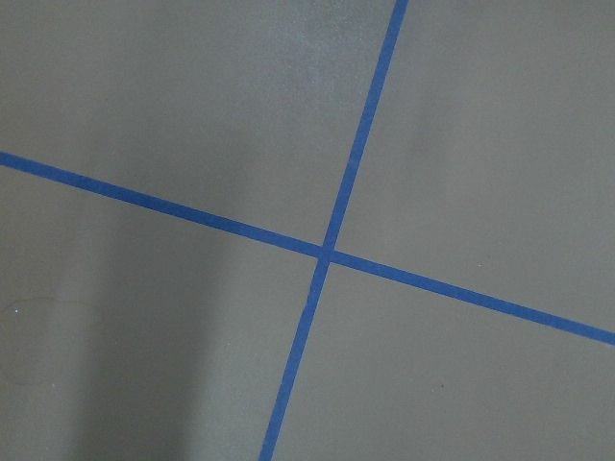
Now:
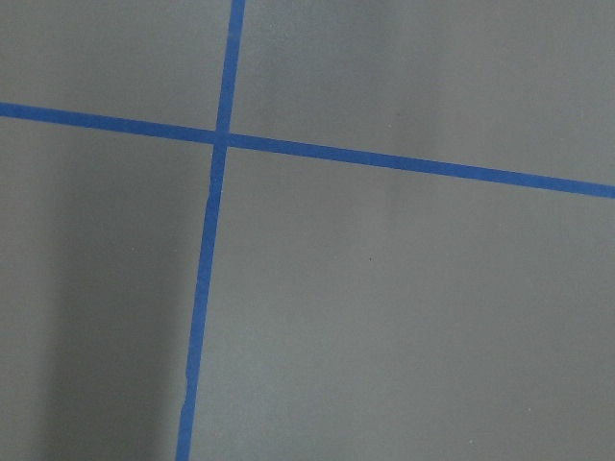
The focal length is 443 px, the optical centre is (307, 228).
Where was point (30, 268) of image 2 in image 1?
[132, 347]
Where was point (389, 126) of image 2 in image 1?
[478, 266]
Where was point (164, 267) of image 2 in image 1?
[254, 365]
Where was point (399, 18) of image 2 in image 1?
[502, 170]
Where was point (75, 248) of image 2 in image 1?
[176, 335]
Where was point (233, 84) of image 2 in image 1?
[344, 206]
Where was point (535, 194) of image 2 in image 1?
[600, 348]
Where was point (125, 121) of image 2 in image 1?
[243, 226]
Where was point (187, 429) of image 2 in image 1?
out of view
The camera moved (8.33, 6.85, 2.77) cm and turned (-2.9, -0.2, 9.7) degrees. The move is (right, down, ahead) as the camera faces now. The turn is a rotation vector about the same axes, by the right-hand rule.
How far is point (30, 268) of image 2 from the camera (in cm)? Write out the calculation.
Same point in image 1: (132, 347)
Lens distortion: small
With the camera's turn undone = (132, 347) rotated by (2.9, 0.2, -9.7) degrees = (156, 350)
Parallax in x = 156 - 30 = 126 px
Pixels from centre = 156 - 307 = -151 px
Depth = (focal length * move right - pixels from centre * move ahead) / parallax = (443 * 8.33 - (-151) * 2.77) / 126 = (3690.19 - (-418.27)) / 126 = 4108.46 / 126 = 32.6 cm
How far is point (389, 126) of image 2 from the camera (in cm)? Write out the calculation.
Same point in image 1: (478, 266)
Lens distortion: small
With the camera's turn undone = (478, 266) rotated by (2.9, 0.2, -9.7) degrees = (482, 214)
Parallax in x = 482 - 389 = 93 px
Pixels from centre = 482 - 307 = 175 px
Depth = (focal length * move right - pixels from centre * move ahead) / parallax = (443 * 8.33 - 175 * 2.77) / 93 = (3690.19 - 484.75) / 93 = 3205.44 / 93 = 34.5 cm
